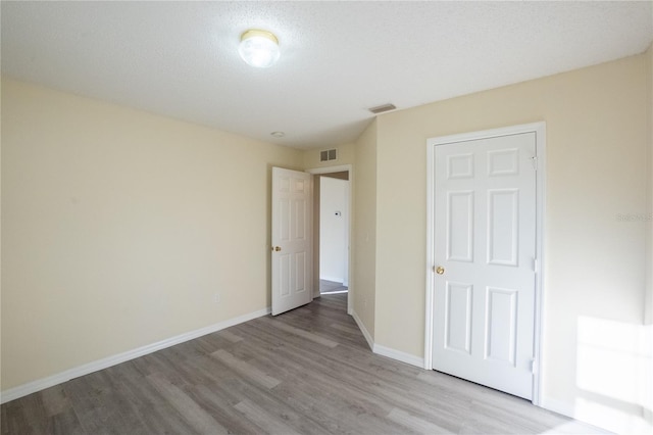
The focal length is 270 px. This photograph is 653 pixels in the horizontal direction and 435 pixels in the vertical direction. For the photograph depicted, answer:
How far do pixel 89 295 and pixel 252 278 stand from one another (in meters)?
1.77

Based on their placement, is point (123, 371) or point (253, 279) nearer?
point (123, 371)

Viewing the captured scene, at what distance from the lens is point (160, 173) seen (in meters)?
2.96

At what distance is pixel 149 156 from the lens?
288cm

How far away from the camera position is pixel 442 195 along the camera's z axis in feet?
8.17

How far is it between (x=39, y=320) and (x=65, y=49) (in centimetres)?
210

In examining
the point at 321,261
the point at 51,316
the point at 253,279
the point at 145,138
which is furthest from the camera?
the point at 321,261

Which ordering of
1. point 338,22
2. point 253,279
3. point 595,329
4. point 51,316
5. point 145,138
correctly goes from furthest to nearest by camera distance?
point 253,279, point 145,138, point 51,316, point 595,329, point 338,22

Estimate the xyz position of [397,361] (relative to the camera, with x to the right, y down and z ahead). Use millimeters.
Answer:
(699, 1424, 2697)

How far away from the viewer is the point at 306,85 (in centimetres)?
221

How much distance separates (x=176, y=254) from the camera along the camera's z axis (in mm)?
3098

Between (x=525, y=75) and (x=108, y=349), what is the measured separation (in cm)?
428

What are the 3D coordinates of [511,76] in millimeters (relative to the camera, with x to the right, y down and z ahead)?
(1387, -1059, 2049)

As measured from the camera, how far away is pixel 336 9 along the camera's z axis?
139 cm

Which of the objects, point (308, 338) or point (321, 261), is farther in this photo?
point (321, 261)

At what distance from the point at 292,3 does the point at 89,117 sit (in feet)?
7.56

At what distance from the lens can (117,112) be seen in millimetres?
2658

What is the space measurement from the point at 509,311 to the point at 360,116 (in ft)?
7.41

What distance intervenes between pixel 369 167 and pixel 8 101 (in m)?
3.15

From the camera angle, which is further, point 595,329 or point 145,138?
point 145,138

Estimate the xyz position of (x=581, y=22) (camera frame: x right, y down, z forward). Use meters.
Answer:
(1.38, -1.06, 1.49)

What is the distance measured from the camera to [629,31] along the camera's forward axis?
1.55 meters

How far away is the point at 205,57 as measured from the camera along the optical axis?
183 cm
